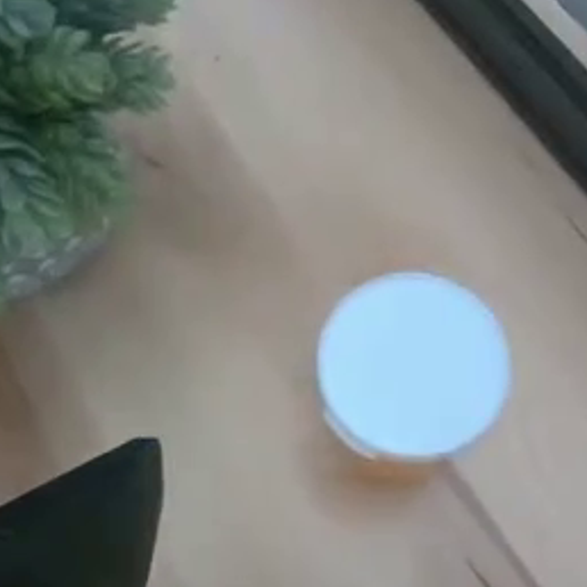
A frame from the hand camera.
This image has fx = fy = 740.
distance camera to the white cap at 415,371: 16.9 cm.
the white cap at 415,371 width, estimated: 4.3 cm.
